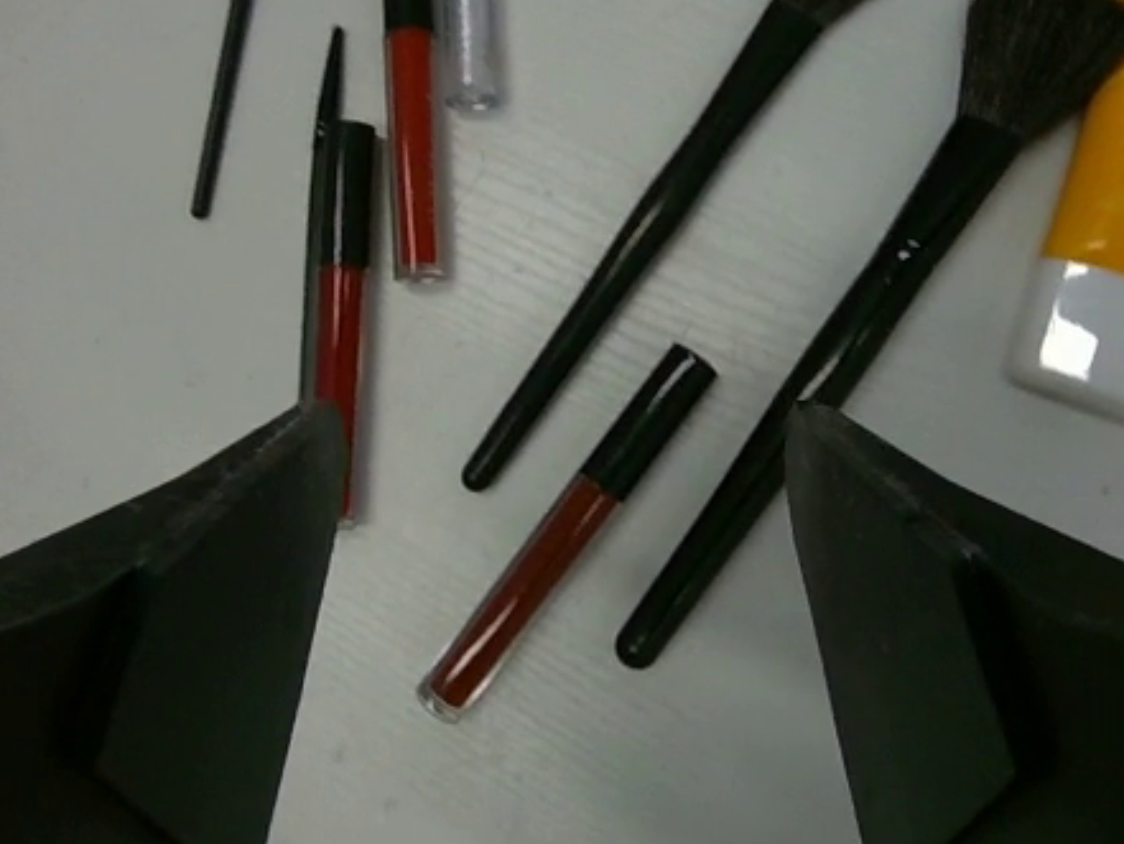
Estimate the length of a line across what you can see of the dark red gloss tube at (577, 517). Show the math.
Physical size: about 10.4 cm
Endpoints: (433, 713), (697, 356)
Size in pixels = sqrt((697 - 433)^2 + (713 - 356)^2) = 444 px
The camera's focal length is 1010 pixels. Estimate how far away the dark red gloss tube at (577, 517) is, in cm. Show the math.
Distance = focal length * physical size / size in pixels = 1010 * 10.4 / 444 = 23.7 cm
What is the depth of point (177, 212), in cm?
27.4
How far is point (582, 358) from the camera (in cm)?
24.9
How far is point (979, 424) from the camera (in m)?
0.231
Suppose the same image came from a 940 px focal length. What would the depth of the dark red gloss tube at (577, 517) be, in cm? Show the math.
Distance = focal length * physical size / size in pixels = 940 * 10.4 / 444 = 22.0 cm
